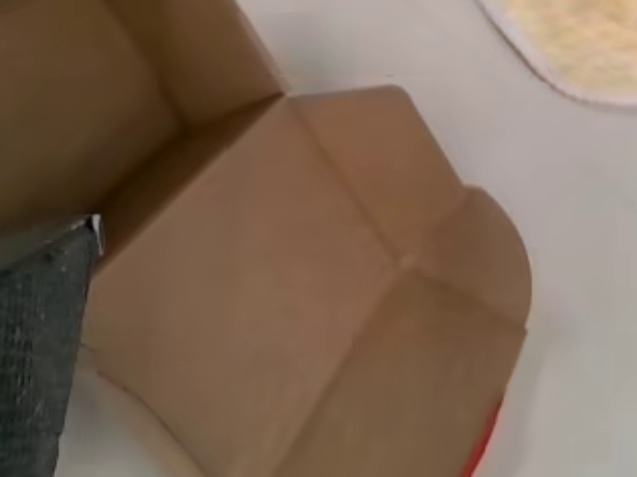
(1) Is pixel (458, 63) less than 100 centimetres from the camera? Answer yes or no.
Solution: Yes
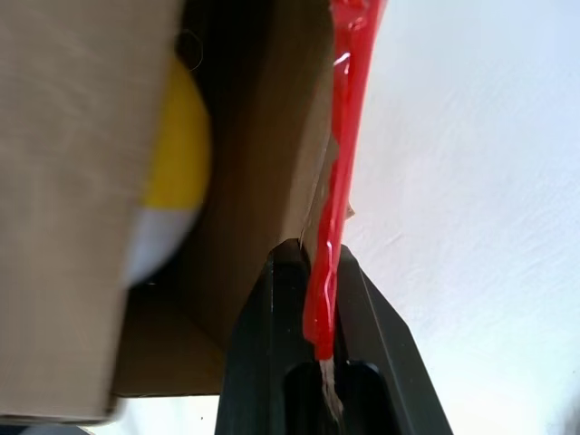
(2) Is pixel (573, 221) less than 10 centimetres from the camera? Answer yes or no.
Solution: No
